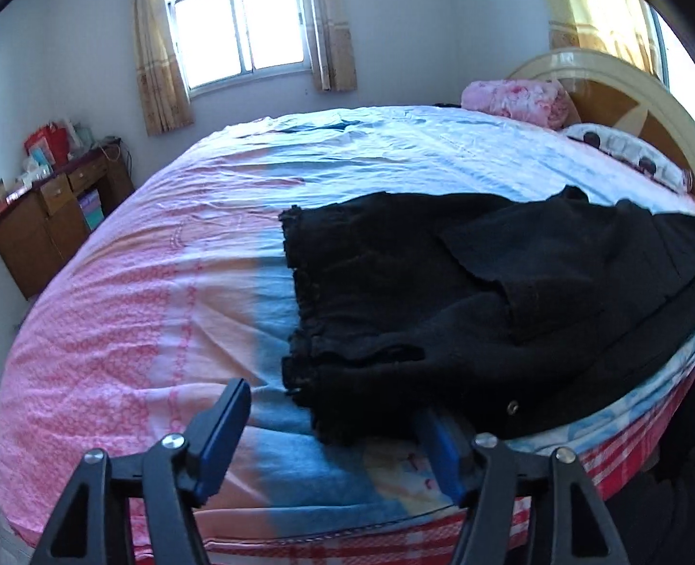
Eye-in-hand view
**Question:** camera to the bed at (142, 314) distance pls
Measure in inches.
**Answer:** Its depth is about 6.7 inches.

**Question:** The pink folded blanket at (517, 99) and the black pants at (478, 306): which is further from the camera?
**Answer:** The pink folded blanket lies farther out.

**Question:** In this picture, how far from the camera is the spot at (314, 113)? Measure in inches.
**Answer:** The spot at (314, 113) sits about 44.9 inches away.

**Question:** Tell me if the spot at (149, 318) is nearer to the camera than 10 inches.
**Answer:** yep

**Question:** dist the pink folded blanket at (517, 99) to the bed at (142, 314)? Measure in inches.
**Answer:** The distance is about 63.3 inches.

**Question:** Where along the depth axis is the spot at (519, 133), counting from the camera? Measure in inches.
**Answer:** The spot at (519, 133) sits about 28.0 inches away.

